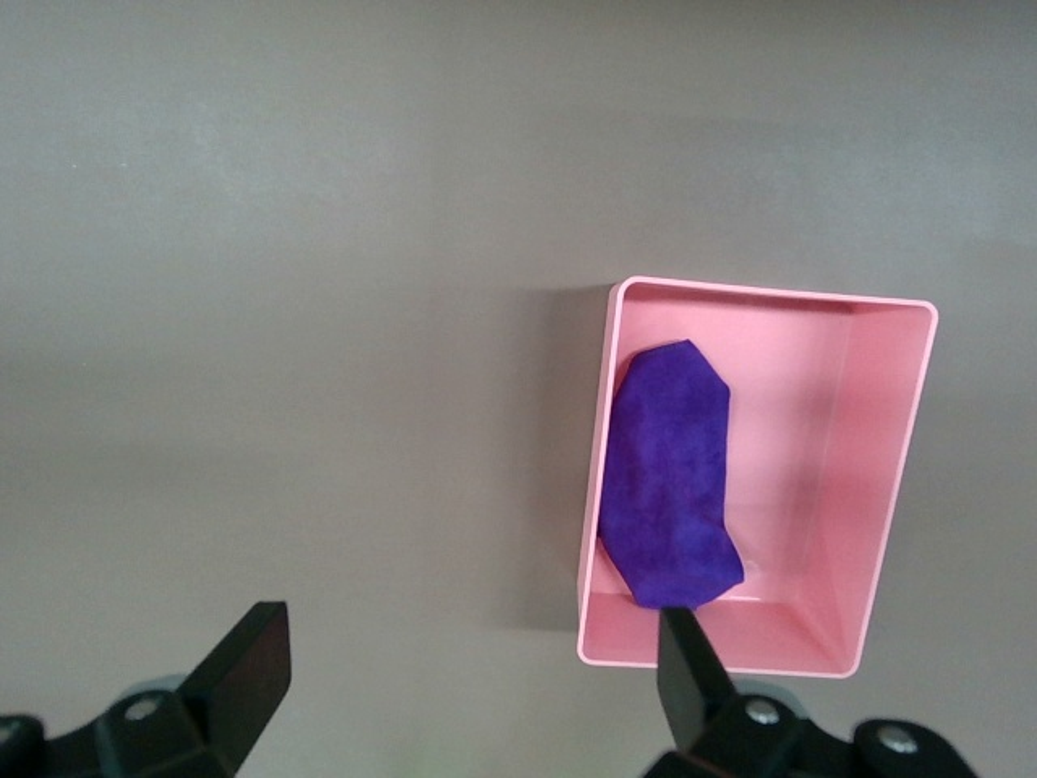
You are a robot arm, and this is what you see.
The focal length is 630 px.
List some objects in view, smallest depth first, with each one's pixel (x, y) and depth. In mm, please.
- purple cloth: [661, 509], 569 mm
- pink plastic bin: [825, 388], 573 mm

